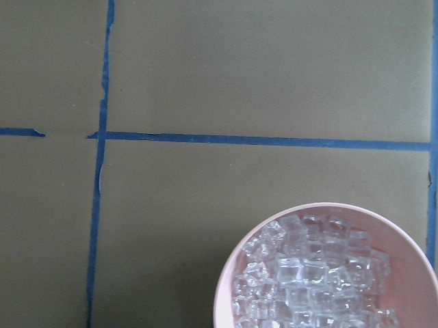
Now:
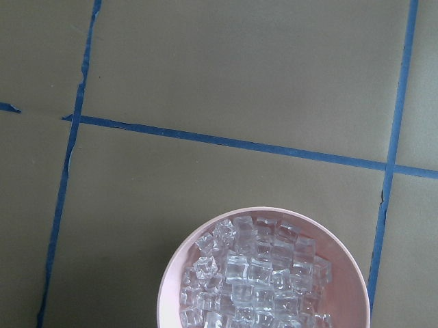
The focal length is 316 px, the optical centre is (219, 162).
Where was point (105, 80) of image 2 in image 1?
[127, 93]
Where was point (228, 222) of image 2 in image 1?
[275, 224]
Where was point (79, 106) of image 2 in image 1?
[103, 122]
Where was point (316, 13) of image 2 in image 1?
out of view
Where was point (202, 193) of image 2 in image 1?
[239, 196]
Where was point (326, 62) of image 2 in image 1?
[353, 46]
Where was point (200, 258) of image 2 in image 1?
[249, 265]
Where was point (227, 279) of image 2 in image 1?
[281, 283]
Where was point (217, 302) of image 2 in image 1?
[272, 309]
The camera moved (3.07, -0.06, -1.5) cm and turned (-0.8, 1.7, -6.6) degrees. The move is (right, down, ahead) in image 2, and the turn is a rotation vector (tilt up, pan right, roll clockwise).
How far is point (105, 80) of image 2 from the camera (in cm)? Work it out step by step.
Match in image 1: (127, 93)
Lens distortion: small
Without the rotation = (127, 93) rotated by (0.8, -1.7, 6.6) degrees = (125, 77)
Disparity in x = 125 − 105 = 20 px
Pixels from centre = 125 − 219 = -94 px
Depth = (focal length × move right − pixels from centre × move ahead) / disparity = (316 × 3.07 − (-94) × (-1.5)) / 20 = (970.12 − 141) / 20 = 829.12 / 20 = 41.5 cm
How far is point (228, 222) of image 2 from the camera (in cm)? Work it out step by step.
Match in image 1: (275, 224)
Lens distortion: small
Without the rotation = (275, 224) rotated by (0.8, -1.7, 6.6) degrees = (258, 225)
Disparity in x = 258 − 228 = 30 px
Pixels from centre = 258 − 219 = 39 px
Depth = (focal length × move right − pixels from centre × move ahead) / disparity = (316 × 3.07 − 39 × (-1.5)) / 30 = (970.12 − (-58.5)) / 30 = 1028.62 / 30 = 34.3 cm
